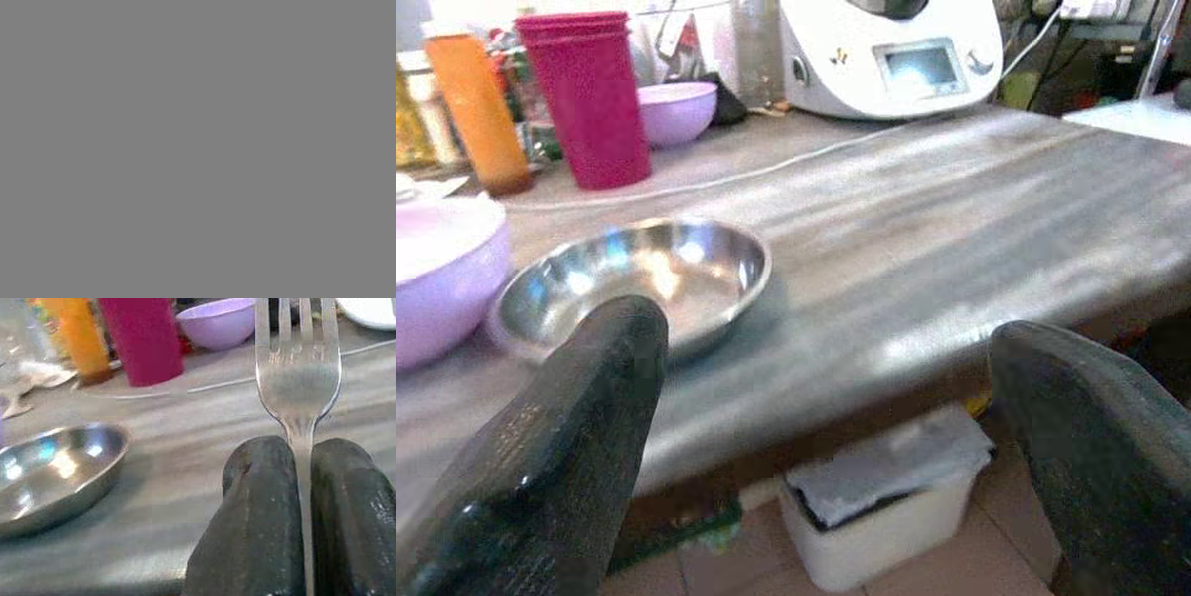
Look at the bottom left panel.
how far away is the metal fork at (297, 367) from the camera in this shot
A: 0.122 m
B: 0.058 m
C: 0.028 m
A
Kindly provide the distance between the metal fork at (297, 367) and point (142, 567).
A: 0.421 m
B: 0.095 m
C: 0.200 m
C
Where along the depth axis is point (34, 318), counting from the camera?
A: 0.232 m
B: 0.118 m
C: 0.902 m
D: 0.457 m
C
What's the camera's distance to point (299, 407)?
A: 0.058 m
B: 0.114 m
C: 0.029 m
B
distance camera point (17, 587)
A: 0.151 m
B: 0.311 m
B
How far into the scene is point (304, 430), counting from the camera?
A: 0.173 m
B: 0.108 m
B
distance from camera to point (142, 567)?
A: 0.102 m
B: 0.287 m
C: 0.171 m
B
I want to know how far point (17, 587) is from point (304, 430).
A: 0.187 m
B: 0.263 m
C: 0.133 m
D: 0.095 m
B
